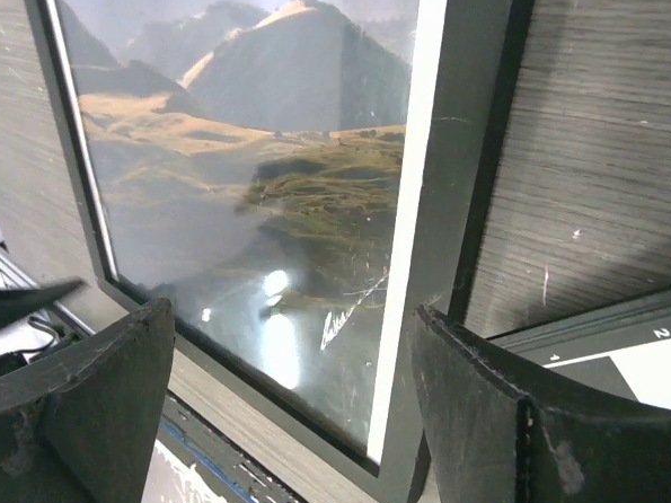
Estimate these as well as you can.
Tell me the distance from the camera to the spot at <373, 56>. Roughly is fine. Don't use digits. Nineteen centimetres
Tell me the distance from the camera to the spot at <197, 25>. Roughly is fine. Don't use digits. Twenty-four centimetres
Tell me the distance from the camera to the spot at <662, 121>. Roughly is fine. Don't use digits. Fifteen centimetres
